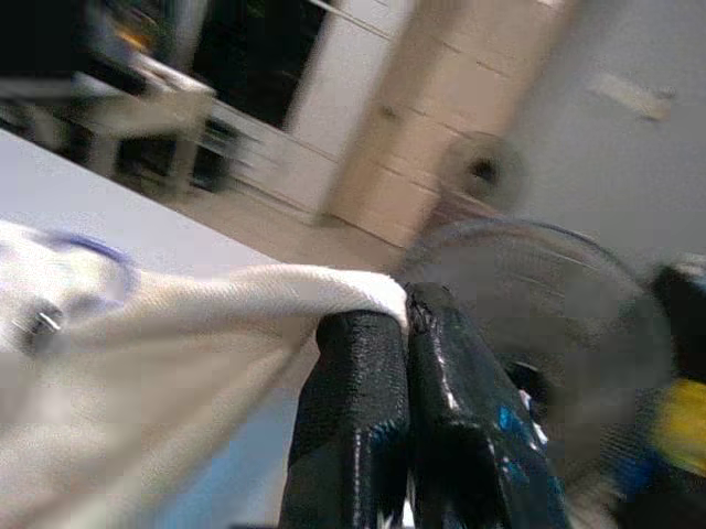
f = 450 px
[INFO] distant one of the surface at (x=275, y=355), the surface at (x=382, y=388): The surface at (x=275, y=355)
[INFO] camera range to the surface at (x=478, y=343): 7.3 cm
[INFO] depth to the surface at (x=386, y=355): 6.8 cm
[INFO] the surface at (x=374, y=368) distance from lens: 6.5 cm
